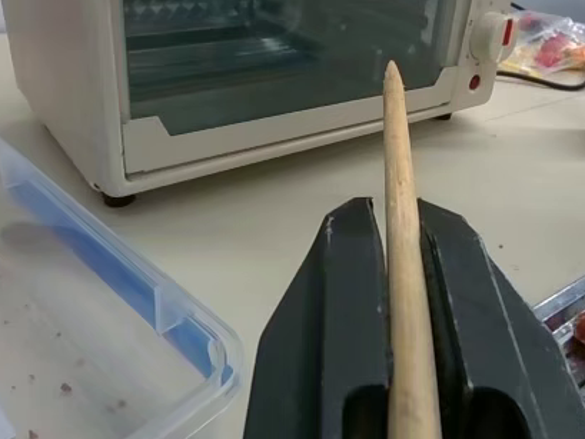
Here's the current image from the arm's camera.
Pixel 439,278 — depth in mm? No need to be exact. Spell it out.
seventy-one millimetres
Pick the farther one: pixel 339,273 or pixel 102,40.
pixel 102,40
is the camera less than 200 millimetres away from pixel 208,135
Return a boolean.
false
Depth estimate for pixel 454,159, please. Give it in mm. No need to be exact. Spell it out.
four hundred sixteen millimetres
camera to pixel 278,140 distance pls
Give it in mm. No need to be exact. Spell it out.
three hundred sixty-two millimetres
